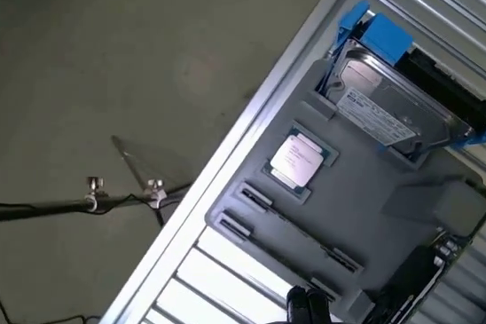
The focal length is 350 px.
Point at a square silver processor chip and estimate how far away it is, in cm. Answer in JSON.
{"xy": [298, 158], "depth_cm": 34.1}
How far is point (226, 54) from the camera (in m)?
1.245
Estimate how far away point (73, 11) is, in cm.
125.0
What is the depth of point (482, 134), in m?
0.211
